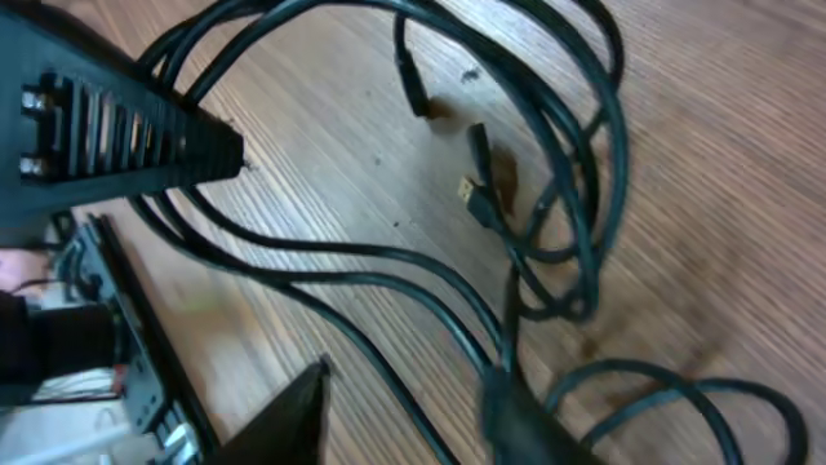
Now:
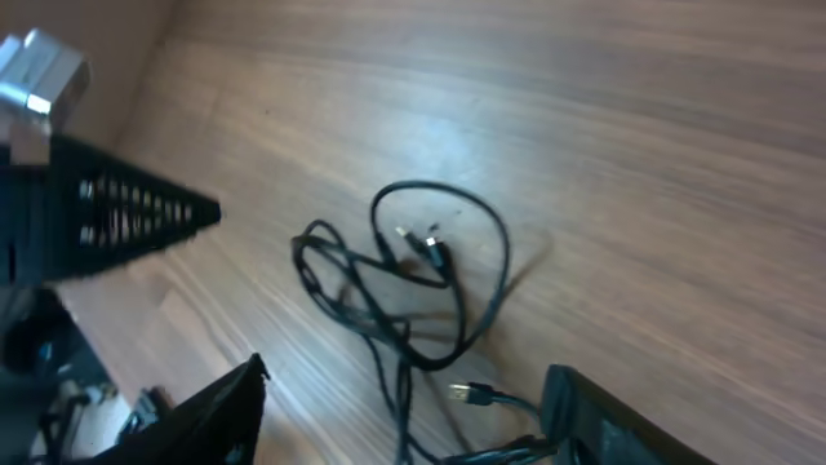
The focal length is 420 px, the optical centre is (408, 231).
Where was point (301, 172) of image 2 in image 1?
out of view
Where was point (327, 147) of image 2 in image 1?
out of view
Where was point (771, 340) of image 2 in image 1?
out of view
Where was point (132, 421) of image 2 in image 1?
[76, 246]
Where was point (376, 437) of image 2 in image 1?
[335, 339]
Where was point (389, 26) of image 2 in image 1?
out of view
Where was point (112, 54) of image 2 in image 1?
out of view
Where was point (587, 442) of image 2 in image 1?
on the gripper
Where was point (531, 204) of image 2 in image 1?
[642, 64]
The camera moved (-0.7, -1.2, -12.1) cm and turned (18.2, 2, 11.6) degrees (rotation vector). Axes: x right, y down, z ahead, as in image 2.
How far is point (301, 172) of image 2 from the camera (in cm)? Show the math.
Match in image 1: out of view, so can't triangulate
Depth by eye ~ 48.8 cm
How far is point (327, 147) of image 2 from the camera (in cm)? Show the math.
Match in image 1: out of view, so can't triangulate
Depth by eye ~ 47.3 cm
